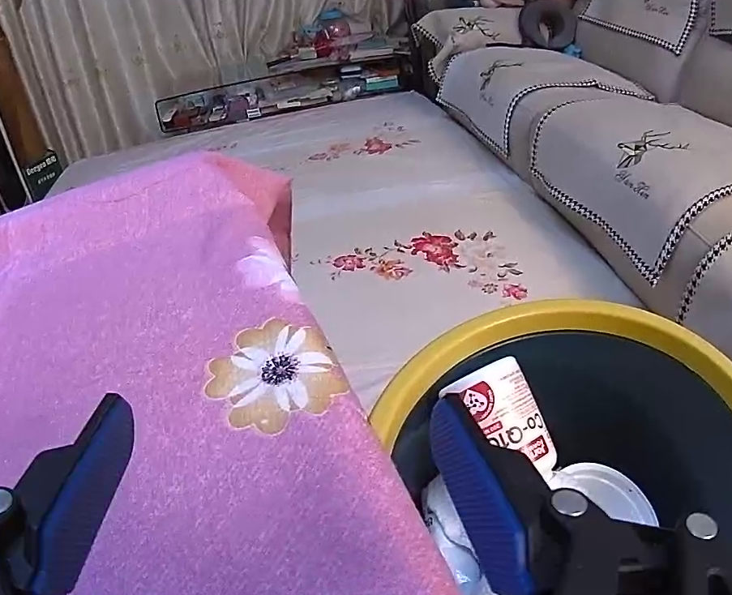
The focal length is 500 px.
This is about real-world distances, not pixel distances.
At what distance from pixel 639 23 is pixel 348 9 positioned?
5.246ft

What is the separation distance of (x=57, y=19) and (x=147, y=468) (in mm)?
2860

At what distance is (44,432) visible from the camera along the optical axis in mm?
190

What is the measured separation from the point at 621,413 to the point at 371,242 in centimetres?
101.0

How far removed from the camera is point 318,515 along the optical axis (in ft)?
0.530

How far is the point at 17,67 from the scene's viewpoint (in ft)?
6.807

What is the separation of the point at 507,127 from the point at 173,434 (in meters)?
1.431

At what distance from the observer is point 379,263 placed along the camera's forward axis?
1197mm

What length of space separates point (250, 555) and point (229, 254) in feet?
0.608

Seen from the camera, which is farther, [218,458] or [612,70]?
[612,70]

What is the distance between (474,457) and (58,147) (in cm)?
306.7

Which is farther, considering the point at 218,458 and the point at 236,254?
the point at 236,254

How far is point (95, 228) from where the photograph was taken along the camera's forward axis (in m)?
0.321

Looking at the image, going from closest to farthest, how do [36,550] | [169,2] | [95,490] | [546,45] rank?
[36,550] < [95,490] < [546,45] < [169,2]

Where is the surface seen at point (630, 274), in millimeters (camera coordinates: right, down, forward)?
(567, -42, 956)

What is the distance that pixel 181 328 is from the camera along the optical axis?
0.795 feet

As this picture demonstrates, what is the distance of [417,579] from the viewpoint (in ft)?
0.462

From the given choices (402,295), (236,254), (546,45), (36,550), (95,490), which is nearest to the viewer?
(36,550)

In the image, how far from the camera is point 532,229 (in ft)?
4.102

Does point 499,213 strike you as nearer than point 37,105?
Yes

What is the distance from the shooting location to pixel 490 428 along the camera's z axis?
247mm

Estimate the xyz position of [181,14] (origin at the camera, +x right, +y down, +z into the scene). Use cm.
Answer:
(-95.4, -155.2, 226.5)

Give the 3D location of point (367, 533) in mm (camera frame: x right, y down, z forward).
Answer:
(3, 79, 155)
